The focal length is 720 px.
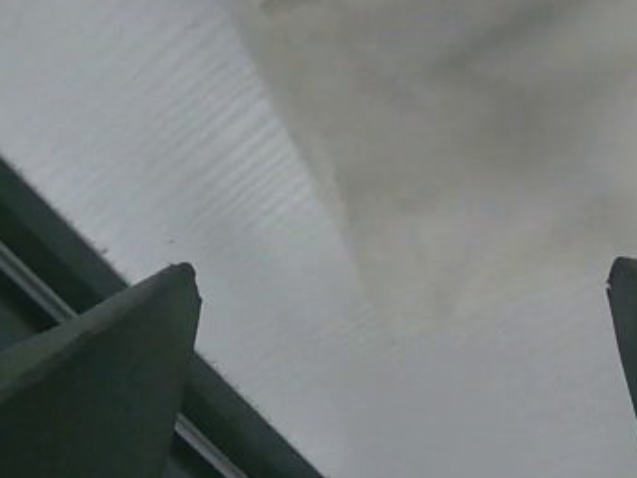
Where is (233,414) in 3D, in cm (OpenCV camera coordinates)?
(-3.1, 6.6, 28.3)

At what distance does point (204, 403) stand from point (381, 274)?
0.290 ft

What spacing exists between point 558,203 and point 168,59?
0.426ft

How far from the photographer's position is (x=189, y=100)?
22.6 centimetres

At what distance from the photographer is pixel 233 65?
0.718 feet

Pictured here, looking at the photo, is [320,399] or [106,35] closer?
[106,35]

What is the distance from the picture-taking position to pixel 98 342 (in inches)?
4.26

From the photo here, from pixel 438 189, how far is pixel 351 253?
3.7cm

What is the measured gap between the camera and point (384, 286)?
248 millimetres

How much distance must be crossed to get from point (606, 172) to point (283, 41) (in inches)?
4.29

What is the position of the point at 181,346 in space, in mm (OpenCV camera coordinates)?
(-26, 20, 144)

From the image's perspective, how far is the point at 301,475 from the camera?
295 millimetres

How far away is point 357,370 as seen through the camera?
0.870 ft

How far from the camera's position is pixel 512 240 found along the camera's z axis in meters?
0.235

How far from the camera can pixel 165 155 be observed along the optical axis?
0.235 m

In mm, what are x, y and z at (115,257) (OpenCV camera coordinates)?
(-68, 6, 254)

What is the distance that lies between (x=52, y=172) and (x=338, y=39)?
0.102 m

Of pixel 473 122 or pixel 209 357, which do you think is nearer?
pixel 473 122

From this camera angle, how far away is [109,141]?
0.234 metres

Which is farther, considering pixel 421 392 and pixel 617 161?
pixel 421 392

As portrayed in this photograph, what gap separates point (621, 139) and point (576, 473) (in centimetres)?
13.9
